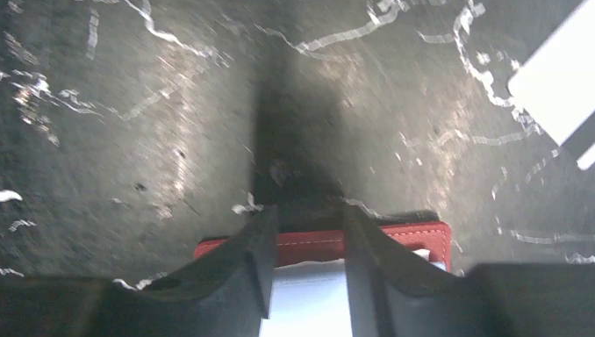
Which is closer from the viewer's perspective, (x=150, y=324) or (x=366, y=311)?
(x=150, y=324)

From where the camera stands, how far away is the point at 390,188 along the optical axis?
0.504ft

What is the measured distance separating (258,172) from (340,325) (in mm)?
73

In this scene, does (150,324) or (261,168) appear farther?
(261,168)

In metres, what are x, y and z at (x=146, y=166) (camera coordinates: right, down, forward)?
(-0.056, -0.001, 0.146)

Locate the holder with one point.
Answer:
[399,233]

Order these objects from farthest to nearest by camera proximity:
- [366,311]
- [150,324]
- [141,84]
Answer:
[141,84], [366,311], [150,324]

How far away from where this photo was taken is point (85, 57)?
0.436ft

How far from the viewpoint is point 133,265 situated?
0.517 feet

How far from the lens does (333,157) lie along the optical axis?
0.487 ft

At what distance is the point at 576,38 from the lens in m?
0.14

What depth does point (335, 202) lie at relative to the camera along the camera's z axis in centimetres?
15.4

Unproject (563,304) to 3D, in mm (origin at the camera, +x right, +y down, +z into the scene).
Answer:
(23, 12, 31)

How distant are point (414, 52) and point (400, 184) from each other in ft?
0.17

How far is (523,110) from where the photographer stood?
147mm

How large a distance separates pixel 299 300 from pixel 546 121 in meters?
0.12

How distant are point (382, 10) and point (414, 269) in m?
0.09

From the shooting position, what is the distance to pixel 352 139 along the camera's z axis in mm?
147
